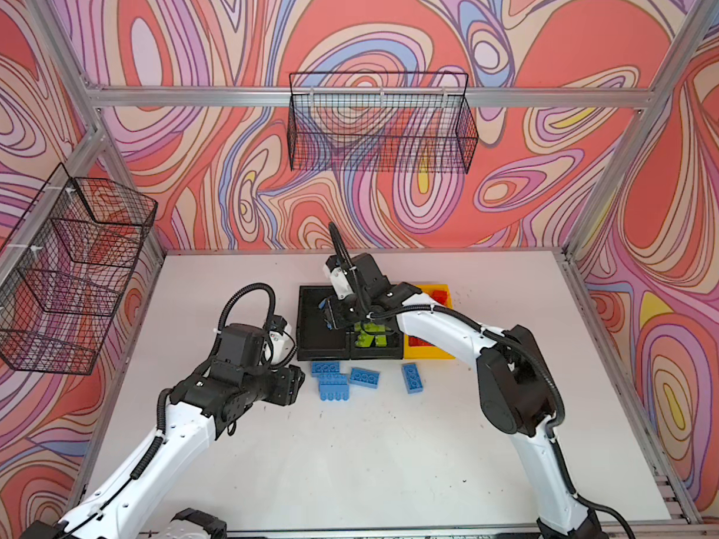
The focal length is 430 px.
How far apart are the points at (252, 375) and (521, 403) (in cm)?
39.8
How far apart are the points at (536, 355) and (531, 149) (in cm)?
66.6
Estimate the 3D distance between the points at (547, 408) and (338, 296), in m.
0.438
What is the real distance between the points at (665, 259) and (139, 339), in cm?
121.3
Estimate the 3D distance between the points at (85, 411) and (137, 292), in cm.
35.3
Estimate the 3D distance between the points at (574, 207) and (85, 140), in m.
1.222
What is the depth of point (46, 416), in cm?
80.5
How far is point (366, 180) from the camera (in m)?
1.119
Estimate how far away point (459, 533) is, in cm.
78.2
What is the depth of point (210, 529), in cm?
64.1
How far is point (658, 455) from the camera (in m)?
0.915
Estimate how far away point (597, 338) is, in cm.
108.5
